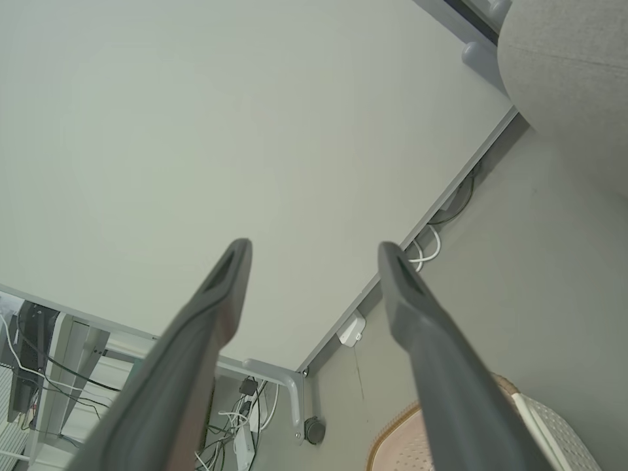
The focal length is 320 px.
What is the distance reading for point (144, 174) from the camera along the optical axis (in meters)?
0.65

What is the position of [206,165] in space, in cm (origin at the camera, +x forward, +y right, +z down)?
(64.5, -21.7, -14.1)

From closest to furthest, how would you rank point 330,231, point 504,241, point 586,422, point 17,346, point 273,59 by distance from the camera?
point 586,422
point 273,59
point 504,241
point 330,231
point 17,346

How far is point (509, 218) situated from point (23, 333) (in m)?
1.24

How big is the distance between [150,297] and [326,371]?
0.56 m

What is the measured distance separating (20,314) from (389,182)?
3.284 ft

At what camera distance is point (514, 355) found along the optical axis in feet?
1.70

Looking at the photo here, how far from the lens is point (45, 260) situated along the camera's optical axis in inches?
28.62

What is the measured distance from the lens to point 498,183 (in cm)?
70.0

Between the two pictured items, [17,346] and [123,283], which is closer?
[123,283]

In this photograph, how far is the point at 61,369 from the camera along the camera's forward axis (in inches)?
36.80

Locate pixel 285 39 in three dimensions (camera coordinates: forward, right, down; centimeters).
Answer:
(54.3, -4.9, -33.6)

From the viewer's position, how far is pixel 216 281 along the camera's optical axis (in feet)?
0.29

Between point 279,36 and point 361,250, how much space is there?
48.2 centimetres

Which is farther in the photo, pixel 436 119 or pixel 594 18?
pixel 436 119

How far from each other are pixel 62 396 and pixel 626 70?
1453 mm

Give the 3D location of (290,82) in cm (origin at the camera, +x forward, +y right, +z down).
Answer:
(57.9, -4.3, -27.8)

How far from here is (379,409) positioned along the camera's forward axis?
29.11 inches

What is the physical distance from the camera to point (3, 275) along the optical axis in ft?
2.42

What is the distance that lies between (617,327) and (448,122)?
0.44m

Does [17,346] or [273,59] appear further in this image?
[17,346]

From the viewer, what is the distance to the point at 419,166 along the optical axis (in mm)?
687

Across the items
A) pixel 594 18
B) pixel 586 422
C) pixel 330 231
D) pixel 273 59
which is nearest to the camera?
pixel 594 18
